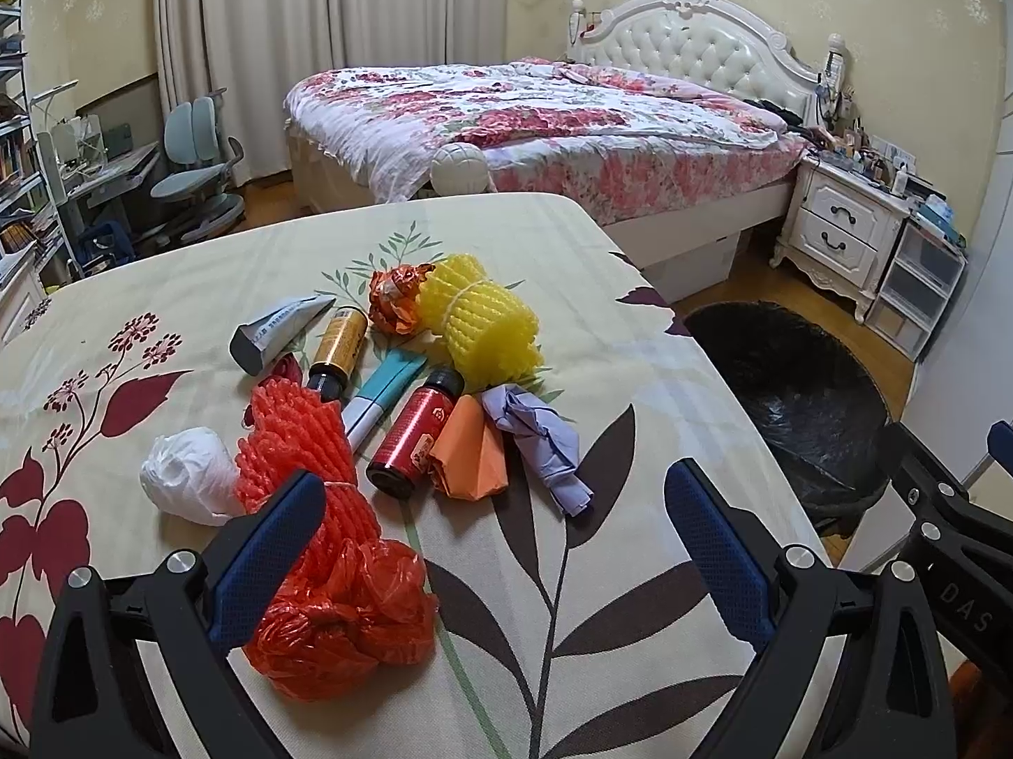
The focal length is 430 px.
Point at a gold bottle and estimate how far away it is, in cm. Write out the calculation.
Position in the image: (339, 345)
Edges: (318, 345), (359, 361)
Size in pixels = √((359 - 318)² + (361 - 345)²) = 44 px
Actual size ≈ 2.6 cm
Distance from the camera = focal length × actual size / size in pixels = 430 × 2.6 / 44 = 25.4 cm
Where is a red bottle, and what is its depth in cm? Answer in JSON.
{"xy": [416, 440], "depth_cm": 18.6}
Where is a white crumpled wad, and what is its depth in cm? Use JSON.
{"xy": [186, 475], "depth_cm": 14.7}
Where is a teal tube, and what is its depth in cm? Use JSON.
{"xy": [381, 394], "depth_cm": 22.5}
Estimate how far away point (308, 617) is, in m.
0.106
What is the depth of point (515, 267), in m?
0.342
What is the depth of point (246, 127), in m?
2.182
